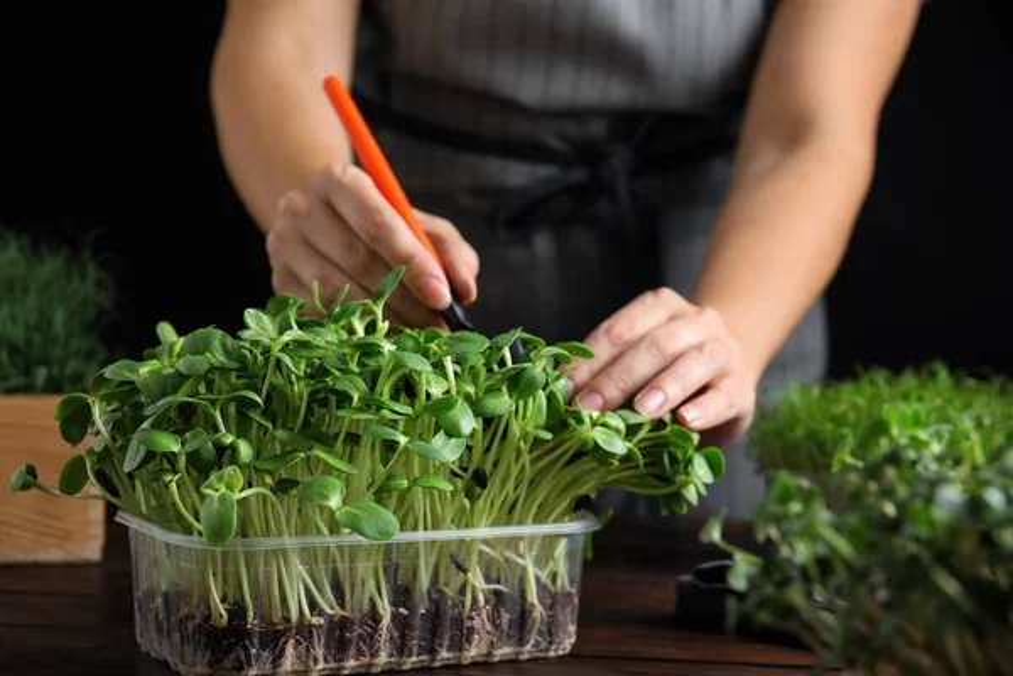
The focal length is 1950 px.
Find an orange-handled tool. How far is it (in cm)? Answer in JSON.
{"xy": [392, 191], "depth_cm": 89.2}
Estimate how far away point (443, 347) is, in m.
0.734
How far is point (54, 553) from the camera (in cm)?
90.5
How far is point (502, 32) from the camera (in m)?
1.177
